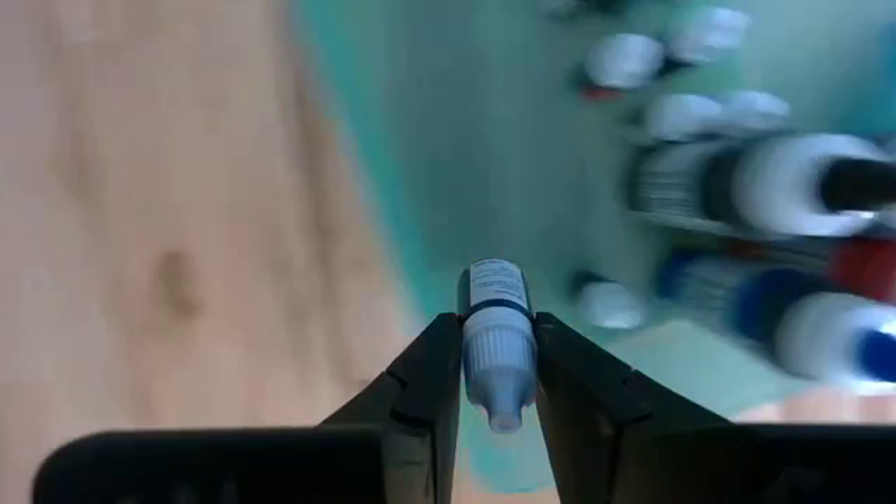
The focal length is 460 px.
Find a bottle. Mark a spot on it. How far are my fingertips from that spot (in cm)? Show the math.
Where the fingertips would meet: at (499, 331), depth ≈ 10.9 cm
Bottle: at (710, 186), depth ≈ 16.6 cm
Ahead = object depth - fingertip depth = 16.6 - 10.9 = 5.7 cm
Right of the fingertips ≈ 8.3 cm
Down from the fingertips ≈ -4.3 cm
Total distance = √(ahead² + right² + down²) = √(5.7² + 8.3² + (-4.3)²) = 10.9 cm
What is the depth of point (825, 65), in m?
0.211
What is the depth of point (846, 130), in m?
0.215
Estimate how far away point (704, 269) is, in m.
0.197
